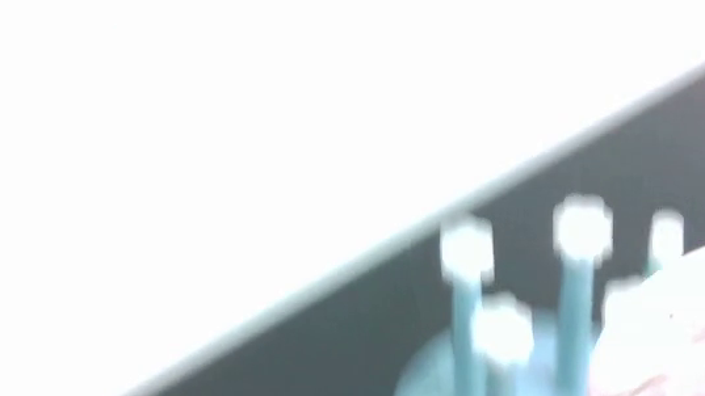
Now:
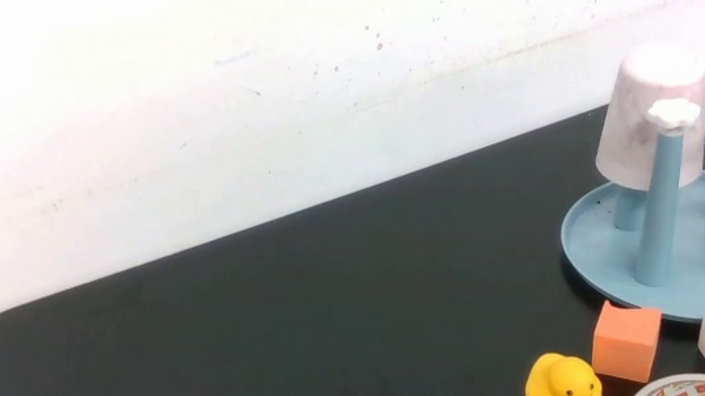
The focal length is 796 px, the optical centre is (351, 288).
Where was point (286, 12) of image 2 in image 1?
[16, 217]
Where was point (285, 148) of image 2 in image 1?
[44, 367]
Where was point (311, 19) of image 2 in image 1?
[53, 218]
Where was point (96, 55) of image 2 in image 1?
out of view
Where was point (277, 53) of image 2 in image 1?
[12, 265]
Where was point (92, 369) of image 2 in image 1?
out of view
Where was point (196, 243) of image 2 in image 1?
out of view
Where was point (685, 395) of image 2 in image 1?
out of view
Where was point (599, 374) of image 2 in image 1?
out of view
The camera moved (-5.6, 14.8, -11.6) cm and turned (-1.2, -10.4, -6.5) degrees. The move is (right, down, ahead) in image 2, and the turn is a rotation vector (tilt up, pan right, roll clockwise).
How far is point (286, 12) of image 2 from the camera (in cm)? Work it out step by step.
In image 1: (16, 217)
Lens distortion: small
Corrected for the turn = (16, 217) rotated by (1.2, 10.4, 6.5) degrees = (185, 177)
Shift in y = 177 - 12 = 165 px
Pixels from centre = 177 - 288 = -111 px
Depth = (focal length · move down - pixels from centre · move ahead) / shift = (796 · 14.8 - (-111) · (-11.6)) / 165 = (11780.8 - 1287.6) / 165 = 10493.2 / 165 = 63.6 cm
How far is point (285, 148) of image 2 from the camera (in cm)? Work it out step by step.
In image 1: (44, 367)
Lens distortion: small
Corrected for the turn = (44, 367) rotated by (1.2, 10.4, 6.5) degrees = (195, 321)
Shift in y = 321 - 148 = 173 px
Pixels from centre = 321 - 288 = 33 px
Depth = (focal length · move down - pixels from centre · move ahead) / shift = (796 · 14.8 - 33 · (-11.6)) / 173 = (11780.8 - (-382.8)) / 173 = 12163.6 / 173 = 70.3 cm
